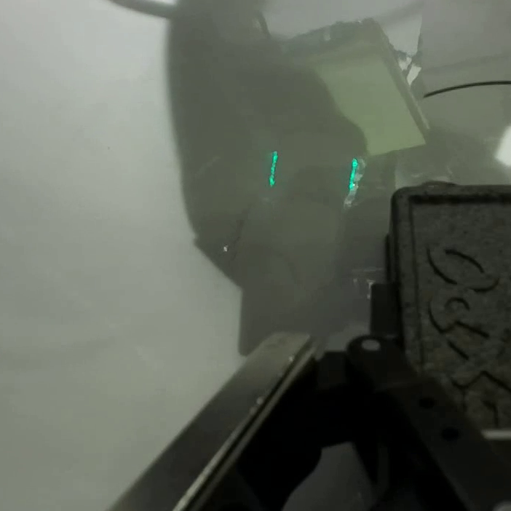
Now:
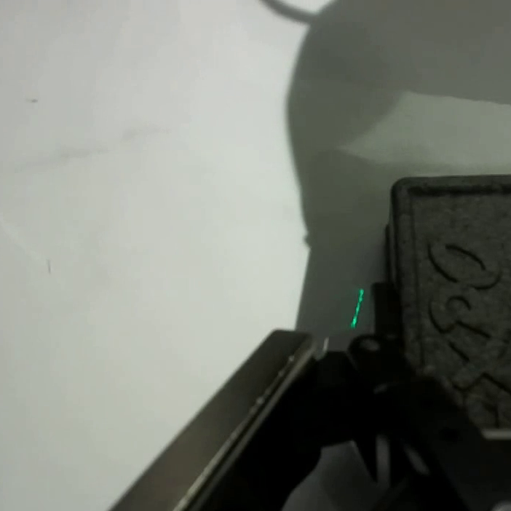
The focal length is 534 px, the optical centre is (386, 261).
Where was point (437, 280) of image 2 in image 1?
moved
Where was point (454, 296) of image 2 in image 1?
moved
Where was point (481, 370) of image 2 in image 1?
moved
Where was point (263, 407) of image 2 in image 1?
on the gripper
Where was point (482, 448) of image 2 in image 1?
on the gripper
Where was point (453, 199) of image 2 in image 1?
moved
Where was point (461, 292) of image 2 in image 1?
moved
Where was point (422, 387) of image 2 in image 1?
on the gripper
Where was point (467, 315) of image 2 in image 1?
moved
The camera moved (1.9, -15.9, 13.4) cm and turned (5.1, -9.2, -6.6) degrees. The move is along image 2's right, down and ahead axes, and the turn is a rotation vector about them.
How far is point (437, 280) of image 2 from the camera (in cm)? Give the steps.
In image 1: it moved, so can't triangulate
Depth by eye ≈ 15.4 cm
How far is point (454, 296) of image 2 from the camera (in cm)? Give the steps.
In image 1: it moved, so can't triangulate
Depth by eye ≈ 15.0 cm
